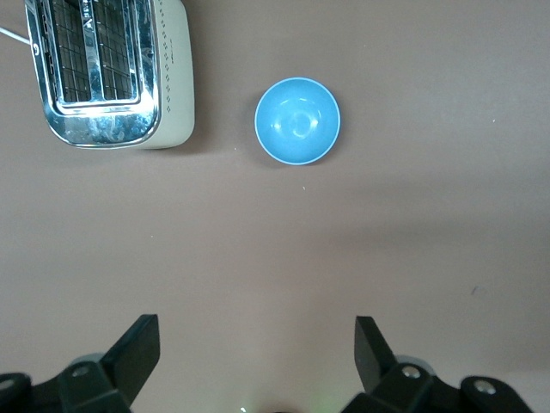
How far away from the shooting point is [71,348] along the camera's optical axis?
66.9 cm

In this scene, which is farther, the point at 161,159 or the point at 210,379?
the point at 210,379

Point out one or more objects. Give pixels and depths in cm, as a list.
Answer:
- blue bowl (296, 120): 56.1 cm
- toaster (110, 70): 42.6 cm

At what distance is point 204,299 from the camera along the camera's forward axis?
25.19 inches

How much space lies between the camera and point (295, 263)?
0.621 metres

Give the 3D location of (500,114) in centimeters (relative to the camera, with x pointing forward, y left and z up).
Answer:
(56.1, -37.9, 16.3)

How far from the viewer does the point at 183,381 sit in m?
0.672

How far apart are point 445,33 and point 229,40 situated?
35.9 centimetres

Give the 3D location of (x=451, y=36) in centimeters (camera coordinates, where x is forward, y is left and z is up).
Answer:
(54.4, -28.7, 28.6)

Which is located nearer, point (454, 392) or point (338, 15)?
point (454, 392)

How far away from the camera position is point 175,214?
613mm

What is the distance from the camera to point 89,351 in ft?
2.191

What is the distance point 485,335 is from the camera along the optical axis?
632 mm

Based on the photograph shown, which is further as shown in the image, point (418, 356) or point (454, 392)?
point (418, 356)

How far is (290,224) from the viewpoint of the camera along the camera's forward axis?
60.9 cm

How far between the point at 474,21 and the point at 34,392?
27.29 inches

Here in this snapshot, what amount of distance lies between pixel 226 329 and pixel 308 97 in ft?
1.492

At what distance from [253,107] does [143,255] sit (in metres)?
0.342
